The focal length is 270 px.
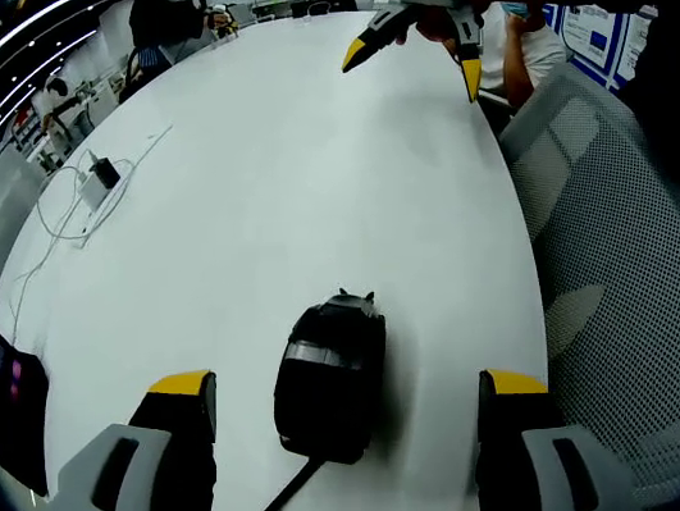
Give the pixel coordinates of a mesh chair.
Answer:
(617,269)

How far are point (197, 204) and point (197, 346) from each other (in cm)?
17.1

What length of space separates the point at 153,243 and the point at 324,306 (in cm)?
25.7

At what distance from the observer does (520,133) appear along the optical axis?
10.54 inches

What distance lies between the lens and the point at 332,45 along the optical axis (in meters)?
0.623

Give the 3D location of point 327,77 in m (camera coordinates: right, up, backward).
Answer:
(-0.030, 0.356, -0.459)

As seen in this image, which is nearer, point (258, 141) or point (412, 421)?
point (412, 421)

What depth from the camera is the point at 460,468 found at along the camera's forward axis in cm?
13.3

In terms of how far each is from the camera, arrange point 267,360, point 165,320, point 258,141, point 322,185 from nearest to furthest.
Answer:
1. point 267,360
2. point 165,320
3. point 322,185
4. point 258,141

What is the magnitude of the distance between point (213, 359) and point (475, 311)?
21.4 cm

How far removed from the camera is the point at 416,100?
377 millimetres

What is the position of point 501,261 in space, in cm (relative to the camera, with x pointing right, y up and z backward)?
(14.6, -0.7, -21.4)

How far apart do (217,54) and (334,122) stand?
3.023 feet

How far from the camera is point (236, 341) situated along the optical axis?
0.649 feet

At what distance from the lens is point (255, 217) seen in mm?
265

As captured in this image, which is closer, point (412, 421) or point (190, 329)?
point (412, 421)

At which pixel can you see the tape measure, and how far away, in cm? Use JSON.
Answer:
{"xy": [331, 372], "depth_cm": 9.7}

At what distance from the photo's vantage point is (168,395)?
3.03 inches

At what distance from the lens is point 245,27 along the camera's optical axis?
123.6 centimetres
